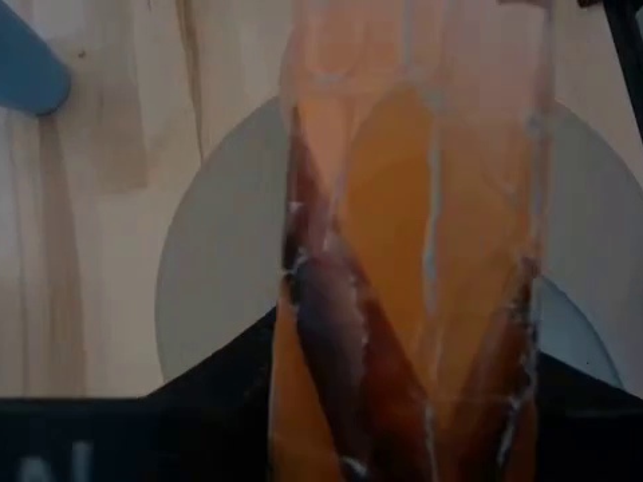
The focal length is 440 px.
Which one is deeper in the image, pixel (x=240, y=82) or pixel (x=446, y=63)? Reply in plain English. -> As for pixel (x=446, y=63) and pixel (x=240, y=82), the farther away is pixel (x=240, y=82).
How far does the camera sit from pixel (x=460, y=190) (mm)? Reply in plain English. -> From the viewpoint of this photo, pixel (x=460, y=190) is 59 mm away.
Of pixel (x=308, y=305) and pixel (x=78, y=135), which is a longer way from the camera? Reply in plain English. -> Of the pair pixel (x=308, y=305) and pixel (x=78, y=135), the one farther out is pixel (x=78, y=135).
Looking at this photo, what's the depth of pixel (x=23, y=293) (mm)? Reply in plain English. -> The distance from the camera to pixel (x=23, y=293) is 353 mm.
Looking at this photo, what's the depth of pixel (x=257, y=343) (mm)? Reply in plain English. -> The distance between the lens and pixel (x=257, y=343) is 79 mm.
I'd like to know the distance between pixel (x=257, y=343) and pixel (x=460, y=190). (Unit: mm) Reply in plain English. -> The distance from pixel (x=257, y=343) to pixel (x=460, y=190) is 44 mm.
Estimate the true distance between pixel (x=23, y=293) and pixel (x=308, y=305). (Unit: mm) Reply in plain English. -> Between pixel (x=23, y=293) and pixel (x=308, y=305), the distance is 379 mm.
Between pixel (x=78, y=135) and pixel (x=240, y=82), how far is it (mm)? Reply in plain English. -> The straight-line distance between pixel (x=240, y=82) and pixel (x=78, y=135) is 144 mm.
